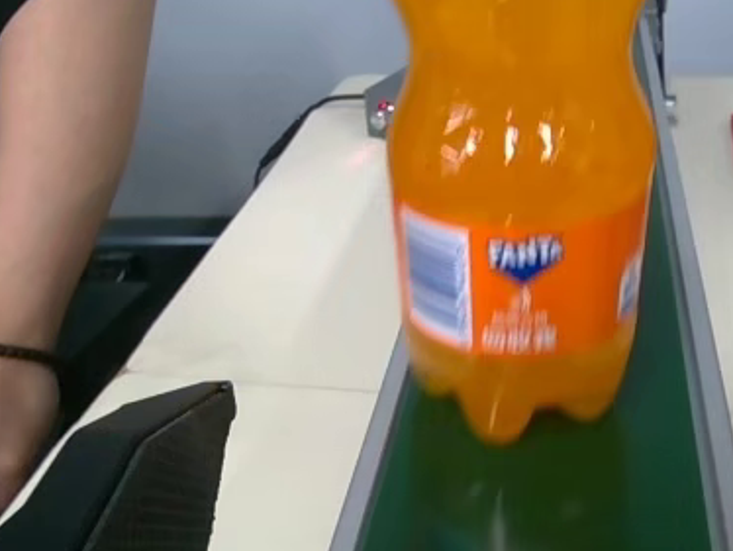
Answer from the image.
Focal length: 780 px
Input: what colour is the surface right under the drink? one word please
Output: green
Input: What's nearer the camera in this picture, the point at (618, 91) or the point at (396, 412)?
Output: The point at (618, 91).
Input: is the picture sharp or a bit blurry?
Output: a bit blurry
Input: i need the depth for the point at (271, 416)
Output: About 0.335 m.
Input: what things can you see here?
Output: fanta bottle, conveyor belt, person's arm, table, black gripper finger
